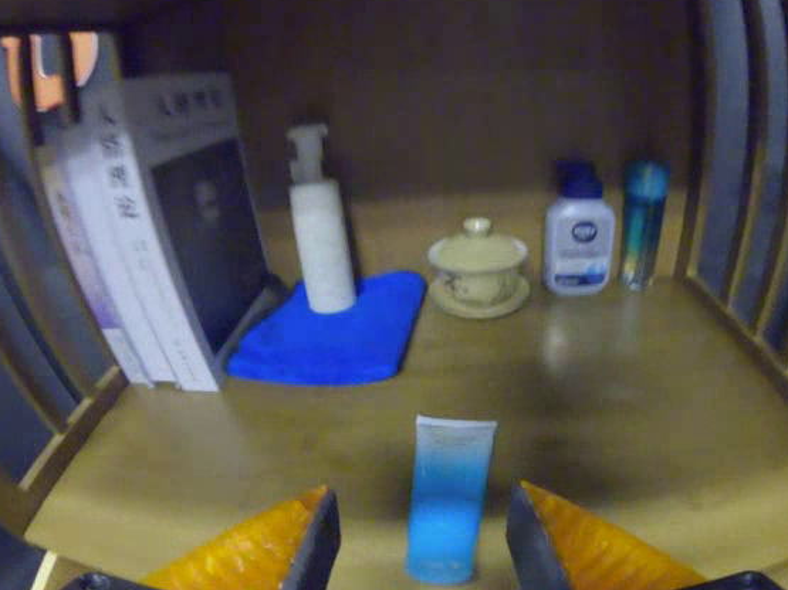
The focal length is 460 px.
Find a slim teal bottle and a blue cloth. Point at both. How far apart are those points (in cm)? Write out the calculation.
Slim teal bottle: pixel (643, 189), depth ≈ 36.1 cm
Blue cloth: pixel (303, 348), depth ≈ 35.0 cm
Gap in the image plane ≈ 33.0 cm
Depth gap = 36.1 - 35.0 = 1.1 cm
Straight-line distance = sqrt(gap in the image plane^2 + depth gap^2) = sqrt(33.0^2 + 1.1^2) = 33.0 cm
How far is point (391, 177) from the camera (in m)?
0.393
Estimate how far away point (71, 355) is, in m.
0.273
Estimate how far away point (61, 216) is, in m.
0.241
